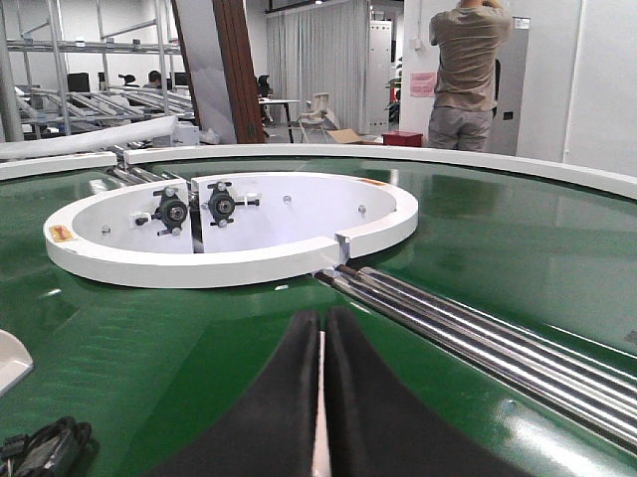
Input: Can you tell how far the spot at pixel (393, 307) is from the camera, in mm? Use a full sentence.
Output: The distance between the lens and the spot at pixel (393, 307) is 581 millimeters.
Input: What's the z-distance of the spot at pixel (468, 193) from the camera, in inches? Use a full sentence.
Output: The depth of the spot at pixel (468, 193) is 45.3 inches.
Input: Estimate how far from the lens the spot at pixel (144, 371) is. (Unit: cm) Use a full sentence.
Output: Measured from the camera, the spot at pixel (144, 371) is 45.8 centimeters away.
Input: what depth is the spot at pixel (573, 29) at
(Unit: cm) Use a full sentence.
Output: The camera sees the spot at pixel (573, 29) at a depth of 329.0 centimeters.
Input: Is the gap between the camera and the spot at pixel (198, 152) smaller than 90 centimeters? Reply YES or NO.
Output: NO
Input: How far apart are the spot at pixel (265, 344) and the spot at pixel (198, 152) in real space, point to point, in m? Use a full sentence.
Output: The real-world distance between the spot at pixel (265, 344) and the spot at pixel (198, 152) is approximately 1.262 meters.
